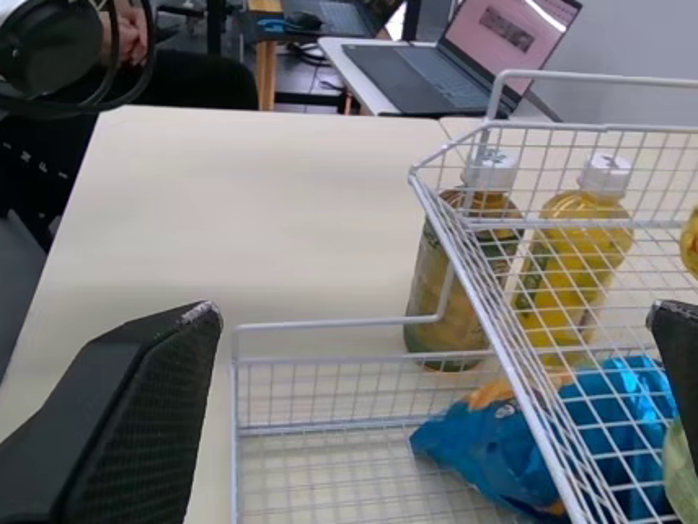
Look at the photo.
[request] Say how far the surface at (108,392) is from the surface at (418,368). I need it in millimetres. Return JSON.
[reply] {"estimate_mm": 363}
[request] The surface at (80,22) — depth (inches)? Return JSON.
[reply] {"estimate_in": 13.7}
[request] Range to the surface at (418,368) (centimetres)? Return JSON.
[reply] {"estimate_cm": 42.0}
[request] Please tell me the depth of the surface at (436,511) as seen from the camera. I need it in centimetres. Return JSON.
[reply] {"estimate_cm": 33.8}
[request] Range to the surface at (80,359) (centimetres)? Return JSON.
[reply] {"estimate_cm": 7.5}
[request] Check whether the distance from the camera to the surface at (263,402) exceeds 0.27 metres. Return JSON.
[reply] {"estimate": true}
